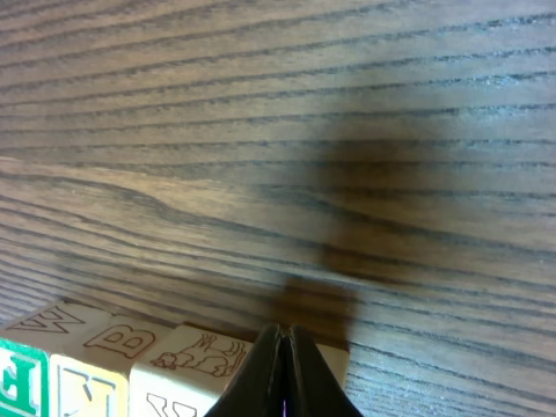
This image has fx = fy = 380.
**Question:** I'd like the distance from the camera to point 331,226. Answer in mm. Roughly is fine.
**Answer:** 116

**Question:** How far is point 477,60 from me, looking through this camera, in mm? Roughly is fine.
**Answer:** 97

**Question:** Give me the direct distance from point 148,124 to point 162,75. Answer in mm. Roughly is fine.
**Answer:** 17

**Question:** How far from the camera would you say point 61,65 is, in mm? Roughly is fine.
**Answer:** 137

